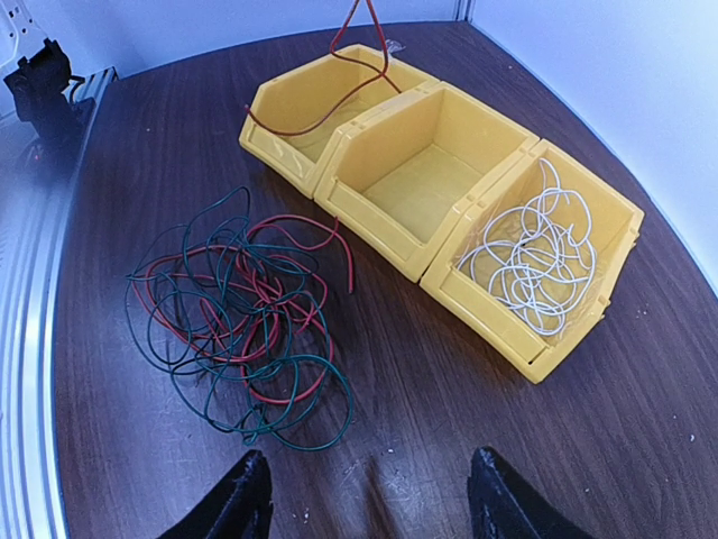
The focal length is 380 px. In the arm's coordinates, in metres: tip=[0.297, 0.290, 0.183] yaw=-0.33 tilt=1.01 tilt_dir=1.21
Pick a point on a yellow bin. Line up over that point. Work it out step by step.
Yellow bin: at (534, 354)
Spot straight below the gripper: (357, 486)
Error right in the picture ≈ 0.125 m
Error up in the picture ≈ 0.082 m
Picture right, in the arm's axes = (cos(yaw), sin(yaw)) = (cos(-0.33), sin(-0.33)) = (0.946, -0.324)
Picture up, in the arm's axes = (-sin(yaw), cos(yaw)) = (0.324, 0.946)
Move = error right × picture right + error up × picture up = 0.125 × (0.946, -0.324) + 0.082 × (0.324, 0.946) = (0.145, 0.037) m
Goal = tip + move = (0.297, 0.290) + (0.145, 0.037) = (0.442, 0.327) m
Distance to move = √(0.145² + 0.037²) = 0.150 m
Lined up already (within 0.02 m)? 0.150 ≥ 0.02, so no
